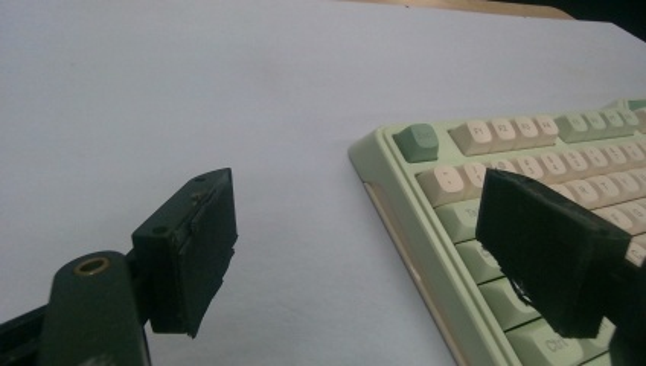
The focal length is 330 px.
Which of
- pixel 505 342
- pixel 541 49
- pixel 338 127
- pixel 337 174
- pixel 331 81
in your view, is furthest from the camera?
pixel 541 49

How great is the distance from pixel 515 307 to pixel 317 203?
9.9cm

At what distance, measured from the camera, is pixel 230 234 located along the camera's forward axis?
0.090 metres

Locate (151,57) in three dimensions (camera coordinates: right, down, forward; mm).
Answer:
(-119, -88, 228)

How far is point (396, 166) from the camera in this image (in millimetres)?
167

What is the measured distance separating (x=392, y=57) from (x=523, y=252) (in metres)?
0.258

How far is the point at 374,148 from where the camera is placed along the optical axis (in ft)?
0.590

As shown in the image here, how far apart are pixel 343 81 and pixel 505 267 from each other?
20.3 cm

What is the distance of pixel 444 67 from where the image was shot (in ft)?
1.015

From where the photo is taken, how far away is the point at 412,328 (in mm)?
144

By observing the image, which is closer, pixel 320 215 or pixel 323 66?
pixel 320 215

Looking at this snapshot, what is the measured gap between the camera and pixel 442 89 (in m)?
0.284

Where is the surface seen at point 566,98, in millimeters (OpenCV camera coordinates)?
(239, -83, 322)

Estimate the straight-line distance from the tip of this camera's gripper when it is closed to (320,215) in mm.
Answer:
63

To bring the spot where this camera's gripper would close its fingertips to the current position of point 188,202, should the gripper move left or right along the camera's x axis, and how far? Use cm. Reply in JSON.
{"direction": "left", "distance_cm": 4.1}

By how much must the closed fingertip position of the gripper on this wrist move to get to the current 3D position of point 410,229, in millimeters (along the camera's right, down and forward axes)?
(32, 20, 45)

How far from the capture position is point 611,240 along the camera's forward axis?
0.204 feet

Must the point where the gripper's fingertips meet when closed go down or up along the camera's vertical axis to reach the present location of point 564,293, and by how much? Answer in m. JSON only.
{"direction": "down", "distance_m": 0.021}

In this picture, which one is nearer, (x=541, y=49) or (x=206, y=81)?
(x=206, y=81)

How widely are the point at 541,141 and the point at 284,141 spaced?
0.157m

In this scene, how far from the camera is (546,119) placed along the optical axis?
0.206 m

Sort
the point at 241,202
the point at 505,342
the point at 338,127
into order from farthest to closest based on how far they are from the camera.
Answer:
the point at 338,127 → the point at 241,202 → the point at 505,342

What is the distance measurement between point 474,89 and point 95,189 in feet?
0.966

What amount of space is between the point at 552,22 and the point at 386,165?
0.479m

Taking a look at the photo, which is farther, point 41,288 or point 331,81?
point 331,81

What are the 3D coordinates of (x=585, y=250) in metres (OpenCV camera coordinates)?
(0.051, 0.013, 0.064)

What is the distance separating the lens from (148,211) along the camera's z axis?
0.498 feet
